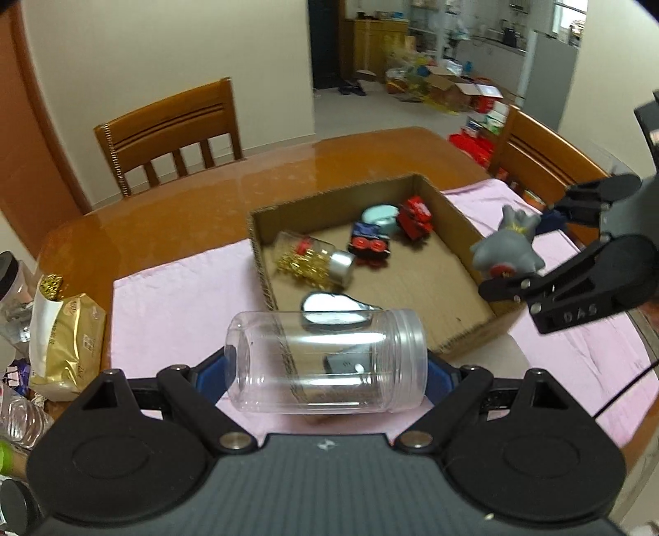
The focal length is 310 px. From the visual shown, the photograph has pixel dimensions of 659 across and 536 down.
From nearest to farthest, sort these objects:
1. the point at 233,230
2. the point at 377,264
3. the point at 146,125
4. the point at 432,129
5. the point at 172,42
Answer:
the point at 377,264 < the point at 233,230 < the point at 146,125 < the point at 172,42 < the point at 432,129

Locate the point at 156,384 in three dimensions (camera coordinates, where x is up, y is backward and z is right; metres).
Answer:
(-0.035, -0.086, -0.056)

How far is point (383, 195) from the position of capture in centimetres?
42.5

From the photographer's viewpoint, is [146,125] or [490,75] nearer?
[146,125]

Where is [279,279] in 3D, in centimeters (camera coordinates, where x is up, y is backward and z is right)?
(-0.3, -37.2, -5.7)

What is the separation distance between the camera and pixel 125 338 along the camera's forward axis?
0.334m

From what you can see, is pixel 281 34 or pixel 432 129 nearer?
pixel 281 34

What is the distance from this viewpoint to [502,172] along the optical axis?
24.33 inches

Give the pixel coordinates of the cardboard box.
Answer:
(263, 264)

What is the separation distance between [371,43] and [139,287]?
12.493 ft

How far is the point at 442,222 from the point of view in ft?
1.297

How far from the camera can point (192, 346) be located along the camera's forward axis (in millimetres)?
330

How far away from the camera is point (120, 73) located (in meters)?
1.239

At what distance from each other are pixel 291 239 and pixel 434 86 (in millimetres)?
3217

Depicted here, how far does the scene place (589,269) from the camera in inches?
4.95

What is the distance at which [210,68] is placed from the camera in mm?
1492

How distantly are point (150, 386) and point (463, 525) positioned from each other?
0.313 ft

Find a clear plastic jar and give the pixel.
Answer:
(325, 363)

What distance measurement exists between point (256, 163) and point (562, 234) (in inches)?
23.85
